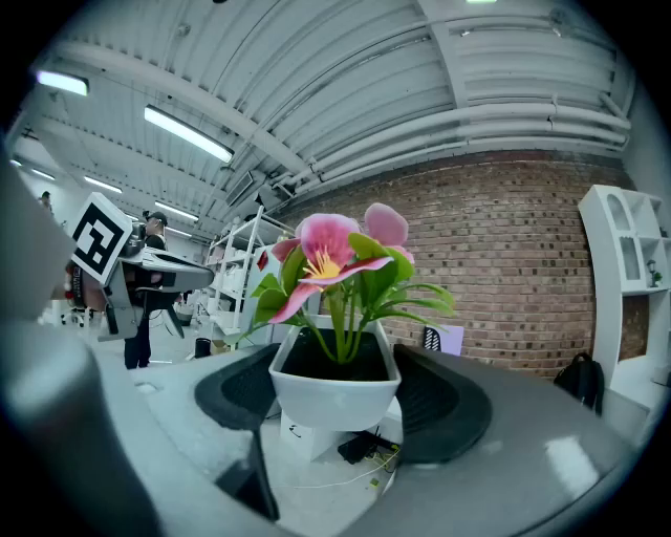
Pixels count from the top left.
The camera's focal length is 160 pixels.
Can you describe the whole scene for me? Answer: A white pot holding a pink flower with green leaves sits between two dark gripper fingers. Behind it is a bright indoor space with a brick wall, white shelving, and a white ceiling with pipes and strip lights. On the left there is a black-and-white square marker on a device, with a person in dark clothing near it.
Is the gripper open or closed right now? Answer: The gripper's dark fingers are parted, with one on each side of what it's handling.
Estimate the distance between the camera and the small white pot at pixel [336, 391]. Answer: Approximately 0.06 meters.
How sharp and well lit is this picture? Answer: The middle of the view is bright and fairly clear, while the nearest surfaces at the left are blurry and the corners fade to black.
